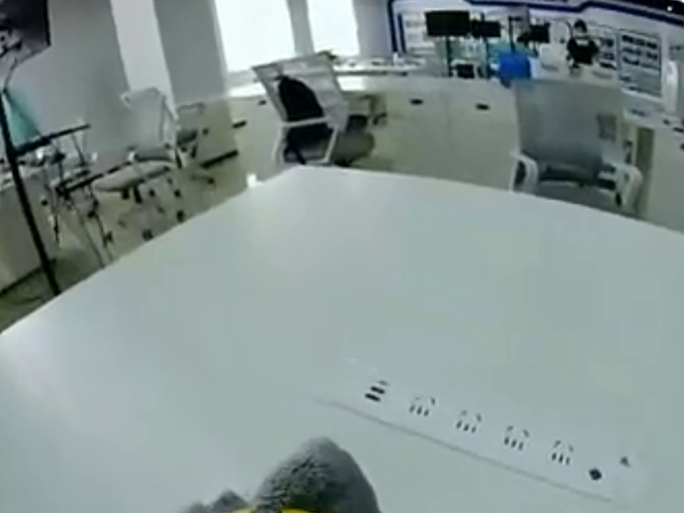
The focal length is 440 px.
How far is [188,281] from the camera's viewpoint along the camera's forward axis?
1.840 ft

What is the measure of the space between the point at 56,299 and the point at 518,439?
615 millimetres

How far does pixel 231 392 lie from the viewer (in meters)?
0.367

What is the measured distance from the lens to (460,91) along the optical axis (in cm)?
236.1

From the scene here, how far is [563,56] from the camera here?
2.583 meters

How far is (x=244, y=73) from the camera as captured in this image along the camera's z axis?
492.1 cm

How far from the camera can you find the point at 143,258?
2.105ft

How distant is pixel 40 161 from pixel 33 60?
8.551 ft

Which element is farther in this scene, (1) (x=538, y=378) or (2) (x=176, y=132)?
(2) (x=176, y=132)

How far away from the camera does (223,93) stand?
4207 mm

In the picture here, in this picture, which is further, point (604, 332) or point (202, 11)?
point (202, 11)

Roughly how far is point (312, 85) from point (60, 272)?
6.394 ft

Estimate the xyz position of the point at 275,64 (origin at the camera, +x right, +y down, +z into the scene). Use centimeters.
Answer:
(-34.1, -113.2, 236.6)

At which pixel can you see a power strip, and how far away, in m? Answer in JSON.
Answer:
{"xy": [499, 437], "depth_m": 0.309}

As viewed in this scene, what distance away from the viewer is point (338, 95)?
2569mm

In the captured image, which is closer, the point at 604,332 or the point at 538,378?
the point at 538,378

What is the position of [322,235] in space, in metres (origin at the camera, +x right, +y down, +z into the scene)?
(-0.029, -0.031, 0.659)

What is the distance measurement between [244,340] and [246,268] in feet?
0.532
